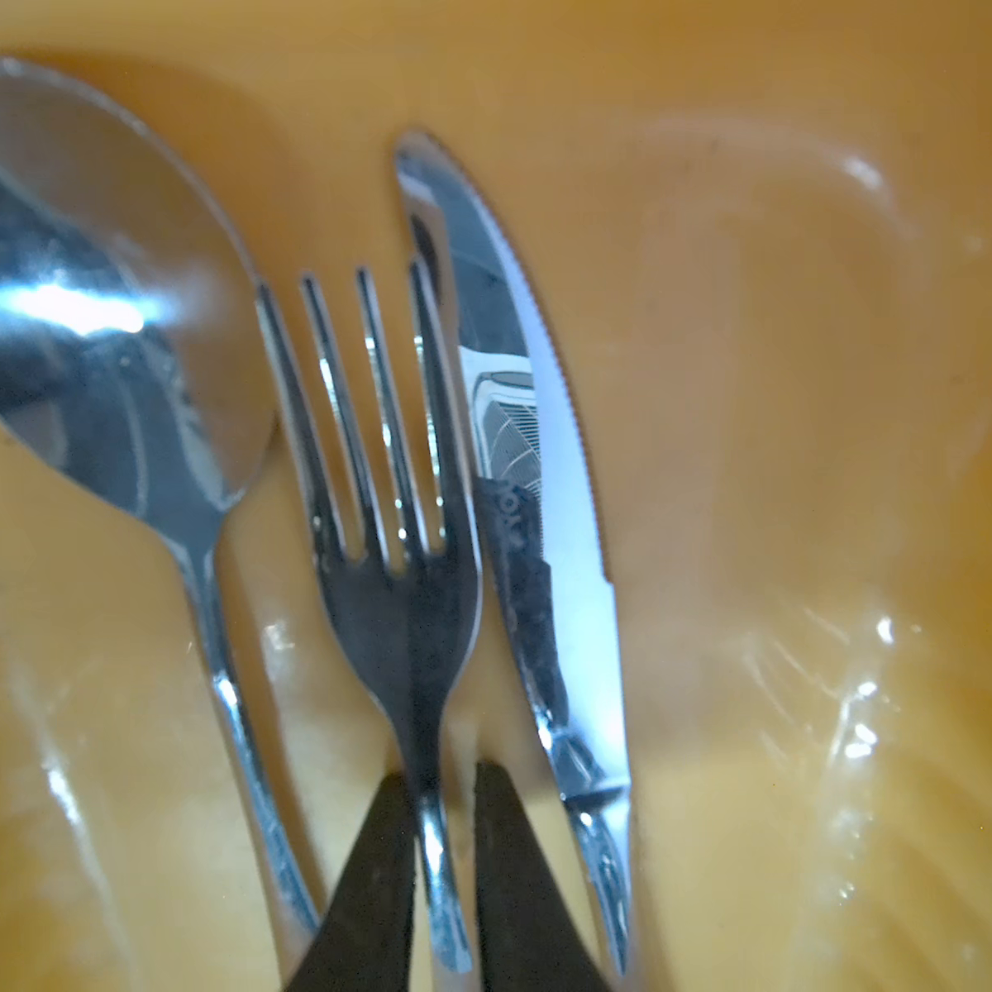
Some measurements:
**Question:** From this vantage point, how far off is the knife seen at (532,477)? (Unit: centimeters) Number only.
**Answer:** 7.1

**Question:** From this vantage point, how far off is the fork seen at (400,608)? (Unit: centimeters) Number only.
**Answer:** 7.7

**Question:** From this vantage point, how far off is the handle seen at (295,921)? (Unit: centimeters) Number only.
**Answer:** 10.2

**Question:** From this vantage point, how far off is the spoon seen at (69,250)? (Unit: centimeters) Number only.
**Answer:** 5.8

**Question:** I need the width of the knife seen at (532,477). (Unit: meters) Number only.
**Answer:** 0.015

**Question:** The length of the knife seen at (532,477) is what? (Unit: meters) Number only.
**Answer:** 0.119

